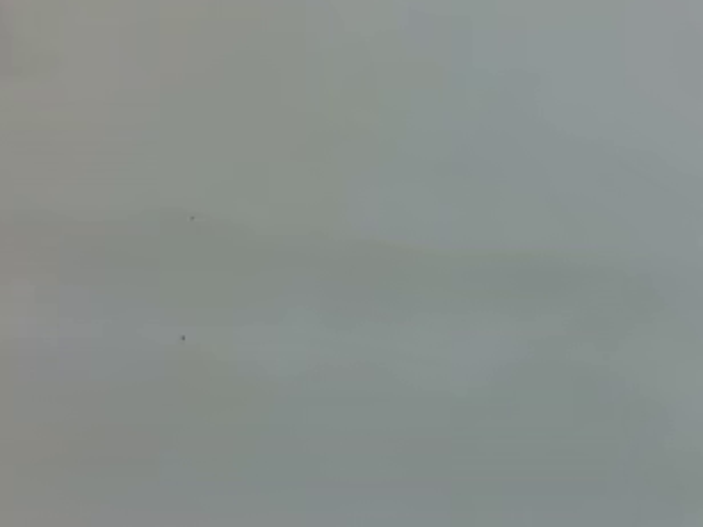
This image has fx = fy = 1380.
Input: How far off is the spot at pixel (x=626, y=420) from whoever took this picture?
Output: 20.1 inches
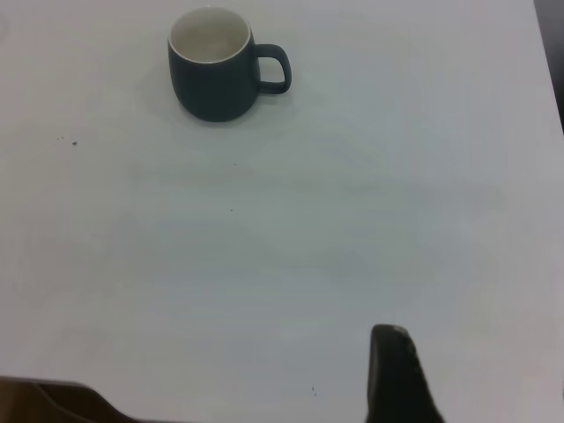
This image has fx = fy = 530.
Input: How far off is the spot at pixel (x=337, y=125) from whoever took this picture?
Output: 22.9 inches
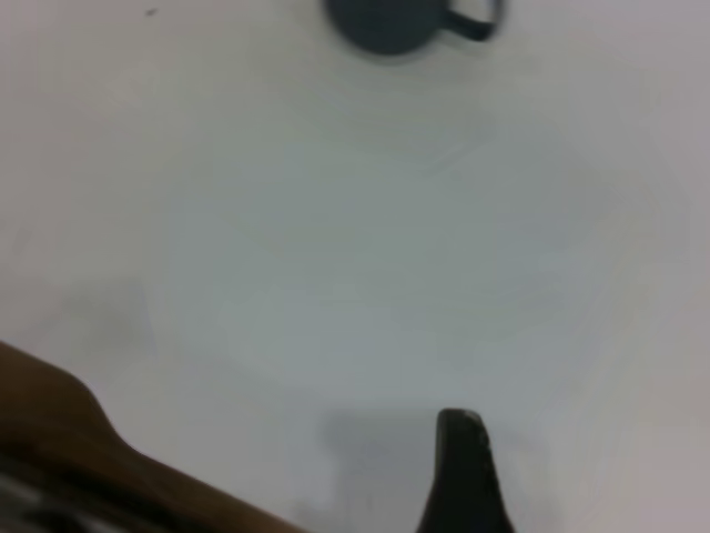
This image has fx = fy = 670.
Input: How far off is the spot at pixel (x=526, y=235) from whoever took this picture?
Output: 18.1 inches
